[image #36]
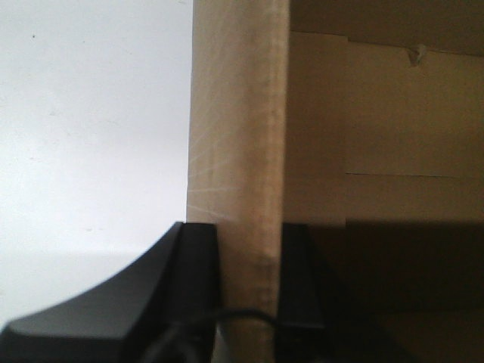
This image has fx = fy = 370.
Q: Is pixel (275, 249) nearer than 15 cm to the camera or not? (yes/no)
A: yes
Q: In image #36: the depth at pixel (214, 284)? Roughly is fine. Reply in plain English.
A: The camera sees pixel (214, 284) at a depth of 9 cm.
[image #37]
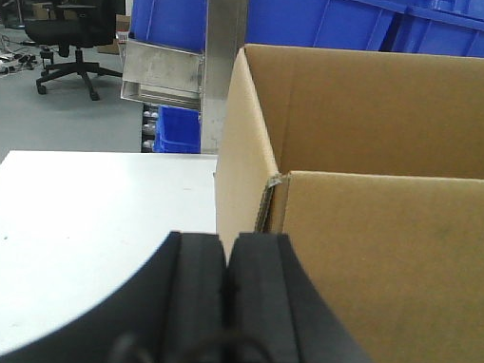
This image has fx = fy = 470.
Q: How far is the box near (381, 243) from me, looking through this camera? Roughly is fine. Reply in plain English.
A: From where the picture was taken, the box near (381, 243) is about 22 cm away.
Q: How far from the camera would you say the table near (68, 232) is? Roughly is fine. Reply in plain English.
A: From where the picture was taken, the table near (68, 232) is about 59 cm away.
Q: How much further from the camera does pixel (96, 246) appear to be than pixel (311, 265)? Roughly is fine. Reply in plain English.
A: The distance from the camera to pixel (96, 246) minus the distance to pixel (311, 265) comes out to 35 cm.
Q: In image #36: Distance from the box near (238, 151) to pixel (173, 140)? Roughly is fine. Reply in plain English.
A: The distance separating pixel (173, 140) and the box near (238, 151) is roughly 29 cm.
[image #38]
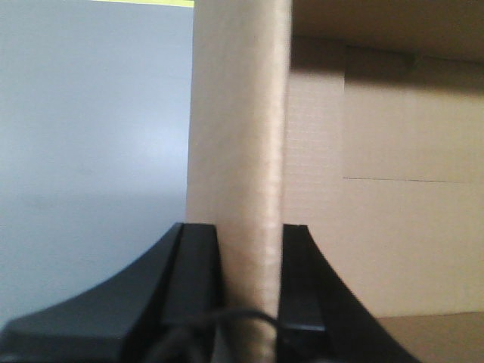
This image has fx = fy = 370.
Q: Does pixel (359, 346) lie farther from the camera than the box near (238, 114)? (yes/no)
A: no
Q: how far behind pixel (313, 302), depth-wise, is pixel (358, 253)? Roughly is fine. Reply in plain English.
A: Seen from the camera, pixel (358, 253) lies further off than pixel (313, 302) by about 26 cm.
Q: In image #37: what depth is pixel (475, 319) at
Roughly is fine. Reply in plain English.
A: Seen from the camera, pixel (475, 319) lies at a depth of 24 cm.
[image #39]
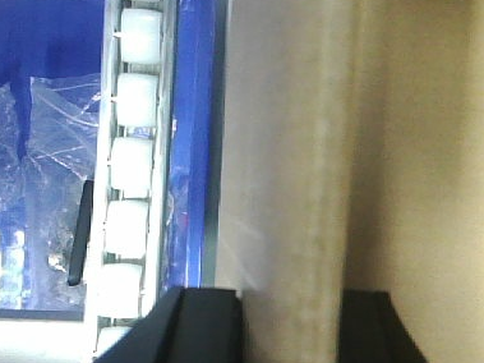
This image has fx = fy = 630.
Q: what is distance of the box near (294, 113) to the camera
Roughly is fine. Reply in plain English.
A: The camera sees the box near (294, 113) at a depth of 8 cm.
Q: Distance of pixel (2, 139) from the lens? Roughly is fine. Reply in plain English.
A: From the viewpoint of this photo, pixel (2, 139) is 81 cm away.
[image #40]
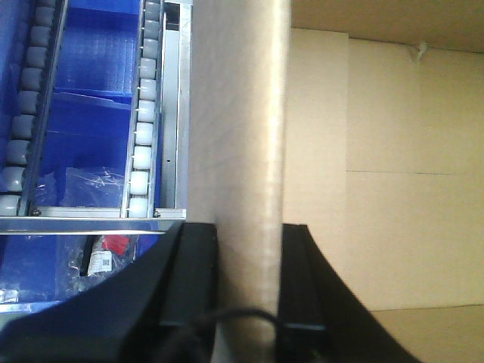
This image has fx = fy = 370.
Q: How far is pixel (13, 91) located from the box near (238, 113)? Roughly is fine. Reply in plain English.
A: The Euclidean distance from pixel (13, 91) to the box near (238, 113) measures 52 cm.
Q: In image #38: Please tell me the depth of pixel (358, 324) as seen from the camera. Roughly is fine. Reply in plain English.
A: From the lens, pixel (358, 324) is about 7 cm away.
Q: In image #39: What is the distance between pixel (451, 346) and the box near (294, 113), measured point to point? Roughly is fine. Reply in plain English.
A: Pixel (451, 346) and the box near (294, 113) sit about 28 cm from each other.
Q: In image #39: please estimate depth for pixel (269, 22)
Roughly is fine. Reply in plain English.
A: Pixel (269, 22) has a depth from the camera of 10 cm.
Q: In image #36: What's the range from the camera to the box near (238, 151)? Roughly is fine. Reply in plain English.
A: From where the picture was taken, the box near (238, 151) is about 9 cm away.
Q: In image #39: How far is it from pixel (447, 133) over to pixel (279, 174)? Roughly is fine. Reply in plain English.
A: Pixel (279, 174) lies at a distance from pixel (447, 133) of about 27 cm.
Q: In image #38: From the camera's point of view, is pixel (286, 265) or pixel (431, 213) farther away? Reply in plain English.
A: Comparing how far pixel (431, 213) and pixel (286, 265) are from the camera, the farther is pixel (431, 213).
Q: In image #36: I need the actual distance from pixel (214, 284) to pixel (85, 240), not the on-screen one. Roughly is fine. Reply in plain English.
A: Pixel (214, 284) and pixel (85, 240) sit about 30 cm from each other.
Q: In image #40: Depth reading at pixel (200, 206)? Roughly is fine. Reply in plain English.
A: The distance between the camera and pixel (200, 206) comes out to 13 cm.
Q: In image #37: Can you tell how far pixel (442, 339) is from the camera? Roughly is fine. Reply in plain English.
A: From the look of it, pixel (442, 339) is 25 cm from the camera.
